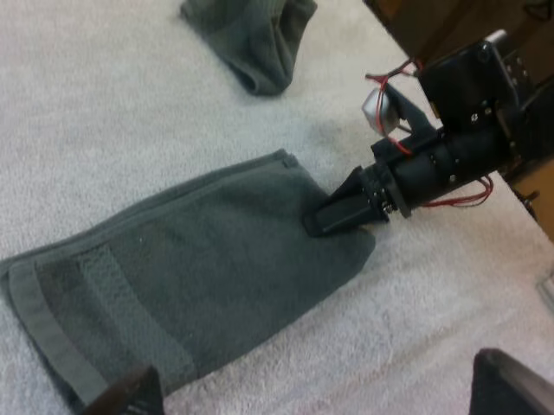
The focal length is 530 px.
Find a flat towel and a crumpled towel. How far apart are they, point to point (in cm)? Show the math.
Flat towel: at (200, 269), depth ~ 37.1 cm
Crumpled towel: at (252, 39), depth ~ 50.5 cm
Difference in the image plane ~ 20.8 cm
Depth difference = 50.5 - 37.1 = 13.4 cm
Total distance = sqrt(difference in the image plane**2 + depth difference**2) = sqrt(20.8**2 + 13.4**2) = 24.7 cm
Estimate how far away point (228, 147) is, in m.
0.444
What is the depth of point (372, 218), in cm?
41.4
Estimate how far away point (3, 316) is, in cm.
30.6
